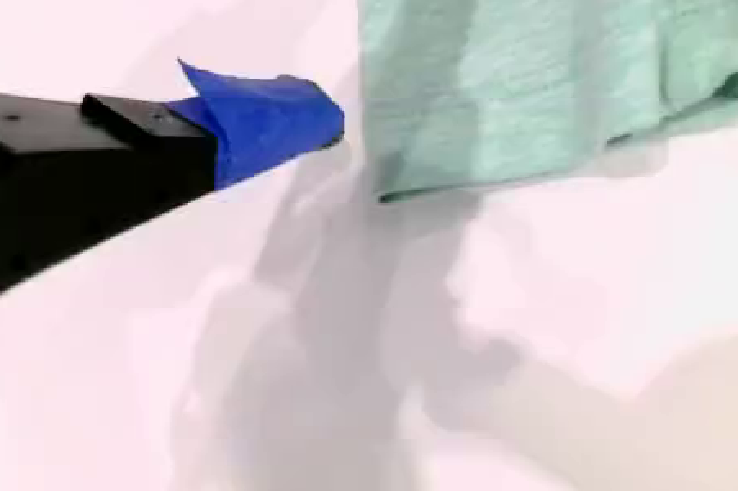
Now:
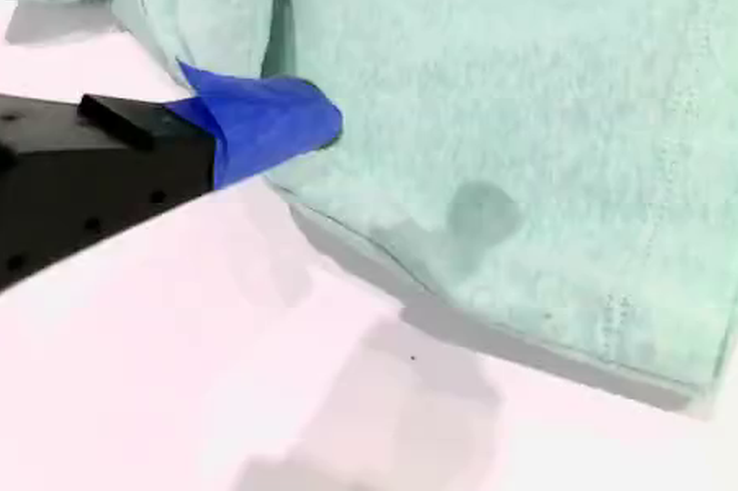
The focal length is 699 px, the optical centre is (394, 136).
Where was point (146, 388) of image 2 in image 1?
out of view
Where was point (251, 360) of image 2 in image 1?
out of view
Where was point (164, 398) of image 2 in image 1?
out of view
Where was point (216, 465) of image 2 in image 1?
out of view
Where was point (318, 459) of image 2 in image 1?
out of view
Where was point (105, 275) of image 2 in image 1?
out of view
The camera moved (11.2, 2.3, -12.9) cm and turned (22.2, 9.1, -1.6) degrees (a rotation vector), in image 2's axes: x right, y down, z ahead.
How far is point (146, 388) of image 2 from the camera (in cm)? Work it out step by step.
In image 1: out of view, so can't triangulate
Depth by eye: about 17.2 cm
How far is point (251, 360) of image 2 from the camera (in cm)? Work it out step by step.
In image 1: out of view, so can't triangulate
Depth by eye: about 16.1 cm
